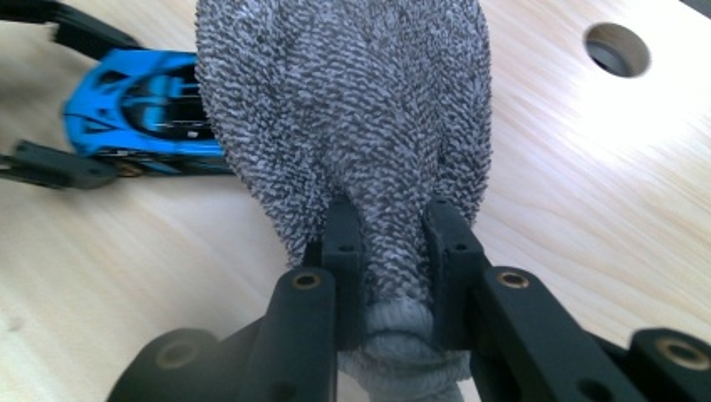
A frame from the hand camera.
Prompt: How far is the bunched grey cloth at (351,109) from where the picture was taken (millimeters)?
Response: approximately 93 millimeters

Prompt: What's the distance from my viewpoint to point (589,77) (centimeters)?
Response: approximately 24.6 centimeters

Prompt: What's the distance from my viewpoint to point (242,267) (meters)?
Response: approximately 0.182 meters

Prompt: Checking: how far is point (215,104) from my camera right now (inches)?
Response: approximately 3.6 inches

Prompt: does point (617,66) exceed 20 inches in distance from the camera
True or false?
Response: false

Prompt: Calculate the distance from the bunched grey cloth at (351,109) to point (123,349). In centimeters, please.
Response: approximately 15.6 centimeters

